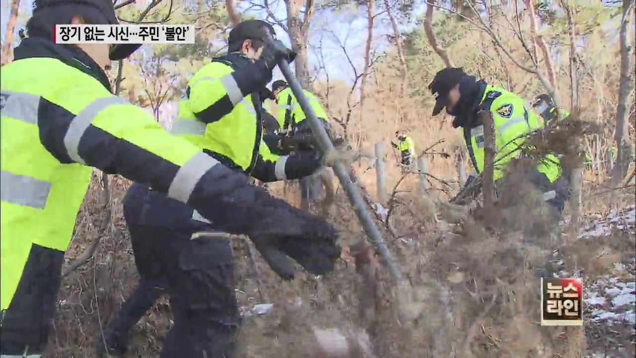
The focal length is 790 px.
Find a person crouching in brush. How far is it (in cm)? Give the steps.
Position in the image: (506, 128)
Edges: (438, 72), (567, 198)
Size in pixels = √((567 - 438)² + (198 - 72)²) = 180 px
Physical size ≈ 77.4 cm
Depth = focal length · physical size / size in pixels = 790 · 77.4 / 180 = 339.7 cm
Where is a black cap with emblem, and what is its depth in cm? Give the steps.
Position in the image: (444, 86)
Edges: (433, 115), (454, 67)
Size in pixels = √((454 - 433)² + (115 - 67)²) = 52 px
Physical size ≈ 22.7 cm
Depth = focal length · physical size / size in pixels = 790 · 22.7 / 52 = 344.9 cm
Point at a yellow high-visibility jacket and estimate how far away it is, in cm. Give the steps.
Position in the image: (234, 121)
Edges: (195, 74), (282, 179)
Size in pixels = √((282 - 195)² + (179 - 74)²) = 136 px
Physical size ≈ 53.7 cm
Depth = focal length · physical size / size in pixels = 790 · 53.7 / 136 = 311.9 cm
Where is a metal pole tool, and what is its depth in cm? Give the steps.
Position in the image: (340, 170)
Edges: (267, 31), (399, 280)
Size in pixels = √((399 - 267)² + (280 - 31)²) = 282 px
Physical size ≈ 99.0 cm
Depth = focal length · physical size / size in pixels = 790 · 99.0 / 282 = 277.3 cm
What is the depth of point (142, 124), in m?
2.209
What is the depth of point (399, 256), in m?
2.640
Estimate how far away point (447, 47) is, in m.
3.555
